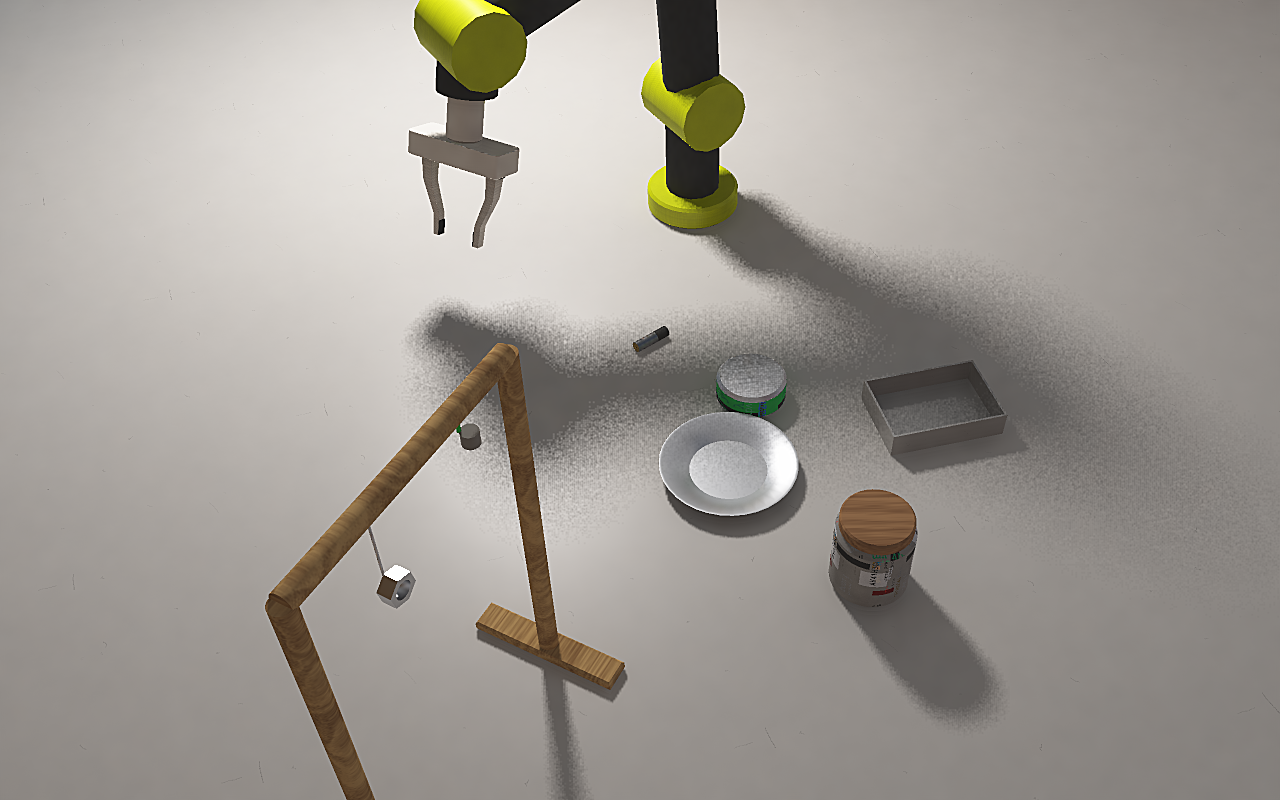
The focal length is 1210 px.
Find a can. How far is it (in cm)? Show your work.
Pixel: (751, 385)
Edge pixels: (716, 377), (785, 391)
Size in the image = sqrt((785 - 716)^2 + (391 - 377)^2) = 70 px
True size: about 8.4 cm
Depth = focal length * true size / size in the image = 1210 * 8.4 / 70 = 145.2 cm
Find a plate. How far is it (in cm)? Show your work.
Pixel: (728, 463)
Edge pixels: (659, 464), (798, 464)
Size in the image = 798 - 659 = 139 px
True size: about 16.0 cm
Depth = focal length * true size / size in the image = 1210 * 16.0 / 139 = 139.3 cm
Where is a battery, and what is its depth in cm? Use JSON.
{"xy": [651, 339], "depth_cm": 154.8}
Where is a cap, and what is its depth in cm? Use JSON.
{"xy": [470, 436], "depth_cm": 91.4}
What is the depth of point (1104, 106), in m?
1.92
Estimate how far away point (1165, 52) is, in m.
2.04
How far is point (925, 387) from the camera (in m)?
1.48
